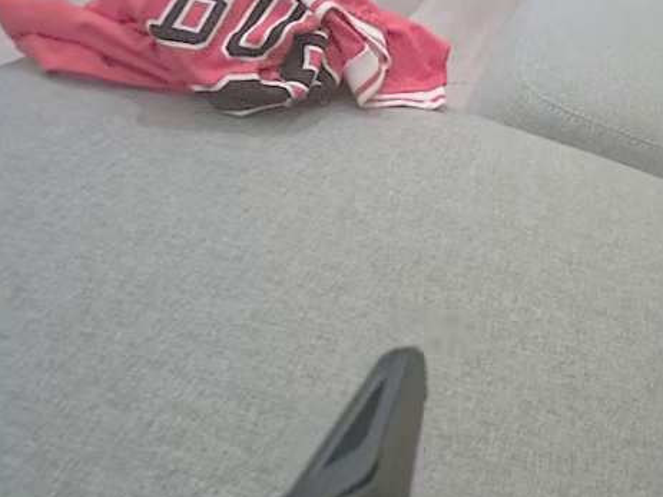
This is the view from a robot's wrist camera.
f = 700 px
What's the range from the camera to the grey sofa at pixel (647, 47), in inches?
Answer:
Roughly 27.7 in from the viewpoint.
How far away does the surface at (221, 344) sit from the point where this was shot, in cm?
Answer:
About 25.5 cm.
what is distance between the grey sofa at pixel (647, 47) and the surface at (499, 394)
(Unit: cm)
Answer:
About 59.7 cm apart.
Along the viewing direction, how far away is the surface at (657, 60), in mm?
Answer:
Somewhere near 677 mm.
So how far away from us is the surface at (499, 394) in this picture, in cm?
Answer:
It's 24.4 cm away.
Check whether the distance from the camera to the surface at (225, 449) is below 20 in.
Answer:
Yes.
